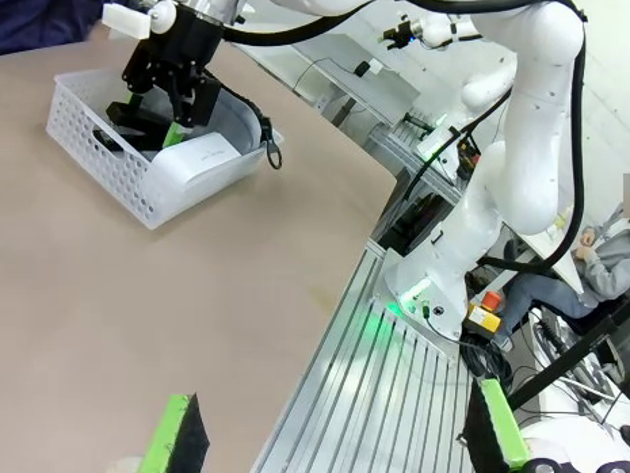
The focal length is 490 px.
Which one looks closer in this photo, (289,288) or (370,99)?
(289,288)

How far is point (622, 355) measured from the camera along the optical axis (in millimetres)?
2769

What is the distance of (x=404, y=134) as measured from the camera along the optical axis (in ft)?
7.057

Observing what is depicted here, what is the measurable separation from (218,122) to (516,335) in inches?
35.54

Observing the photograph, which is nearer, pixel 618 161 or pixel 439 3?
pixel 439 3

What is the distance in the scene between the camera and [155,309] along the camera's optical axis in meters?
0.457

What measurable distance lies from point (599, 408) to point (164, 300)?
1043mm

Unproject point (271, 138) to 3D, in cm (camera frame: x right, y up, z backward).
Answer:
(-6.1, 13.8, -68.3)

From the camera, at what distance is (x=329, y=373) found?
0.748 metres

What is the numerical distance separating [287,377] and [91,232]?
0.255 meters

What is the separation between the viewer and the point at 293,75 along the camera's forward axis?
1.997m

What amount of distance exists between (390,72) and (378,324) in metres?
2.035

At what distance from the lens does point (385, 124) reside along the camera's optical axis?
1933 millimetres

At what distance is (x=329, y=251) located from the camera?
732 millimetres

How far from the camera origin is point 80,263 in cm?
43.8

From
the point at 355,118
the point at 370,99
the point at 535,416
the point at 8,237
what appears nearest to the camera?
the point at 8,237

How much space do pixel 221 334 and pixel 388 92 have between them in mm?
1931

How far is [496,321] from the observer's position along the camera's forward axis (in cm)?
106.5

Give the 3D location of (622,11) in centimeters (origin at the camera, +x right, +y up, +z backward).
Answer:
(214.1, 156.6, -268.6)

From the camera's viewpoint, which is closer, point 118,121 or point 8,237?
point 8,237

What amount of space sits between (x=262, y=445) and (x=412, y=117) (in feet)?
6.982

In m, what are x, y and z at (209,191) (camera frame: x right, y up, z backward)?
(-0.135, 0.057, -0.616)

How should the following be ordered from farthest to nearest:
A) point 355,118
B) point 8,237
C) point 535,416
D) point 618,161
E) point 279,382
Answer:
point 618,161
point 355,118
point 535,416
point 279,382
point 8,237
